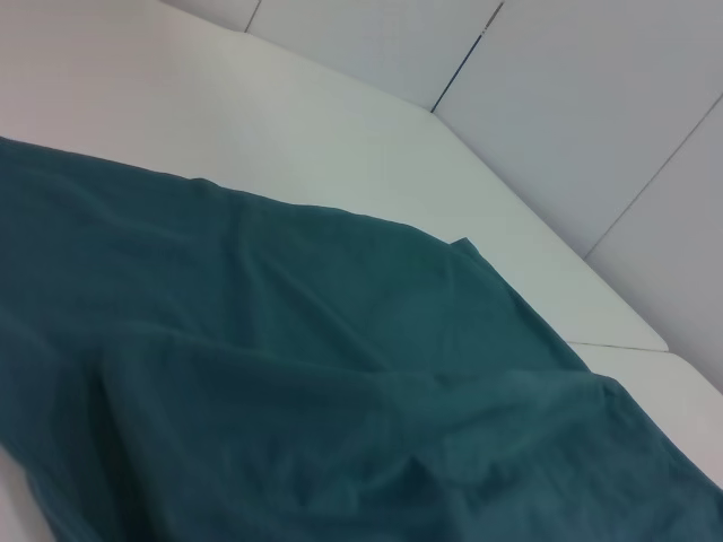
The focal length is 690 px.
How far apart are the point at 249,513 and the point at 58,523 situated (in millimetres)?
79

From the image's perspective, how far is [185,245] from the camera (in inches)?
17.57

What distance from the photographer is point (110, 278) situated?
38.1 centimetres

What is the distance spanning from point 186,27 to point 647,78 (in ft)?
2.010

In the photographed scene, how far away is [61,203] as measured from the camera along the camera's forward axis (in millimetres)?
412

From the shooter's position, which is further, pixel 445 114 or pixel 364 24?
pixel 445 114

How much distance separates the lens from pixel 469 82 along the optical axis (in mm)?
1174

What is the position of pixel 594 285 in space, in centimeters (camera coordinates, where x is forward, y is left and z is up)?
(90.6, -31.5, -1.2)

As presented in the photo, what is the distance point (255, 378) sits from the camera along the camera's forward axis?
1.219 ft

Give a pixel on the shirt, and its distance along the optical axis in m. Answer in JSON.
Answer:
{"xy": [281, 374], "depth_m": 0.391}

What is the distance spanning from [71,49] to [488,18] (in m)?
0.748

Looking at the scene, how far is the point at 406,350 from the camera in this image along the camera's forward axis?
0.493m

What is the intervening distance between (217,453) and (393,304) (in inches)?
9.65

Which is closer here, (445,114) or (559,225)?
(559,225)

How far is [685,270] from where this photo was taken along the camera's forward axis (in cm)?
89.6

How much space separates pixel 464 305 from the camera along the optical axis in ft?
1.990

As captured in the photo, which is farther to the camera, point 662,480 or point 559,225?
point 559,225

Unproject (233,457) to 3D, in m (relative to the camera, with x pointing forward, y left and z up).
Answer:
(0.318, 0.056, -0.084)
